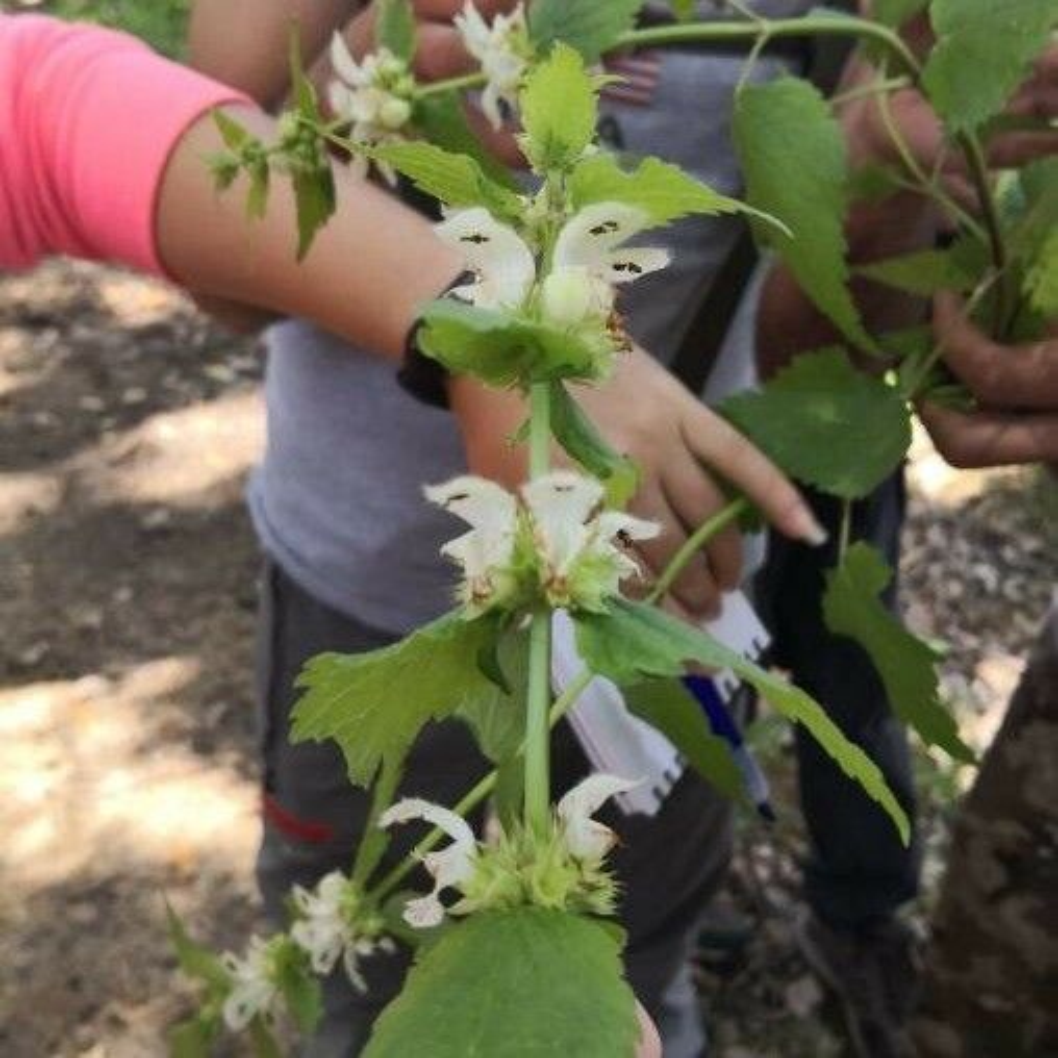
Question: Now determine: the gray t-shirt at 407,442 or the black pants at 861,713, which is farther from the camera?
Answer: the black pants

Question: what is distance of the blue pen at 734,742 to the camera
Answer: 134 cm

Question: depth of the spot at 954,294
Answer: 118 cm

